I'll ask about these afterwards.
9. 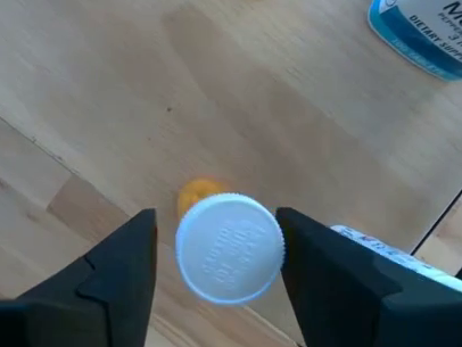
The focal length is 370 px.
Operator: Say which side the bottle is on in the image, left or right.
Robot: right
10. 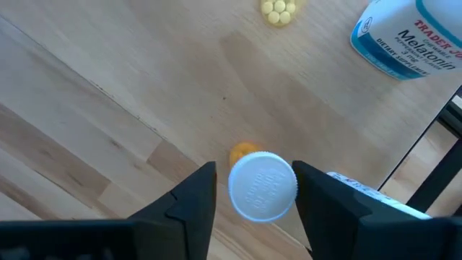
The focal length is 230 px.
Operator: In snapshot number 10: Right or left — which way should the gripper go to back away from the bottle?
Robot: left
